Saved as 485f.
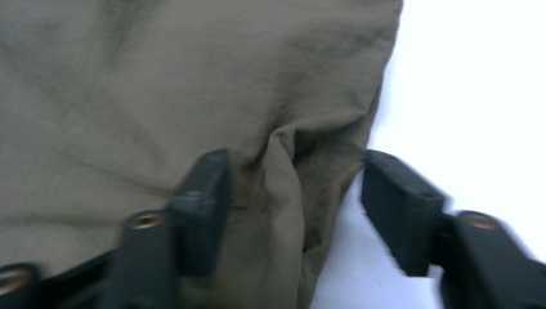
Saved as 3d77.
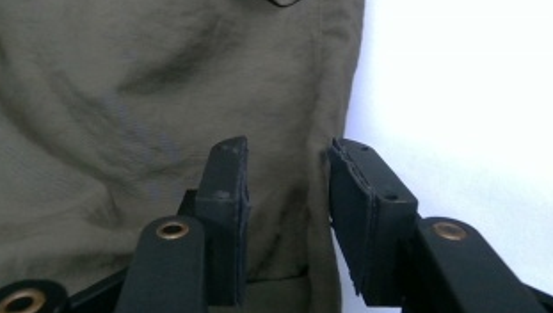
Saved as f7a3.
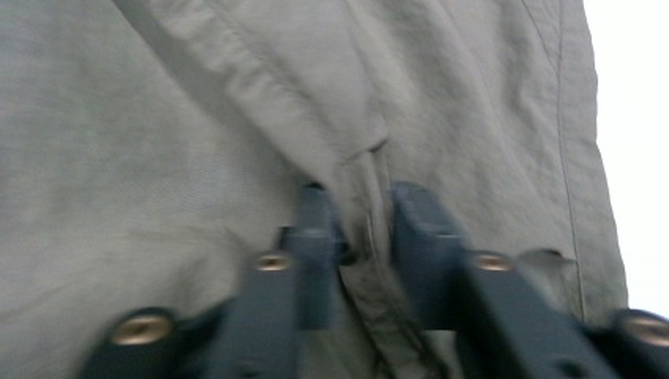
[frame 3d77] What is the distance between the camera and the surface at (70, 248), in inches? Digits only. 4.9
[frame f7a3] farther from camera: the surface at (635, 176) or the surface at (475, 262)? surface at (635, 176)
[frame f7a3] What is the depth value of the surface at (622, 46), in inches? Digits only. 7.8
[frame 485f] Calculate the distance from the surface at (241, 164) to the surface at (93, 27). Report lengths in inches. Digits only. 4.5
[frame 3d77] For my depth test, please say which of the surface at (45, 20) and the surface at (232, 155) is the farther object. surface at (45, 20)
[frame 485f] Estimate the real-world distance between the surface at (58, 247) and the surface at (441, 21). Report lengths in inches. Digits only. 8.7
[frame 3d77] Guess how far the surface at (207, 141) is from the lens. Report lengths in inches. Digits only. 5.8
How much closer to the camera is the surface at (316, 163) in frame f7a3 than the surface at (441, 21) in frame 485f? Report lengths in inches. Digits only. 1.9
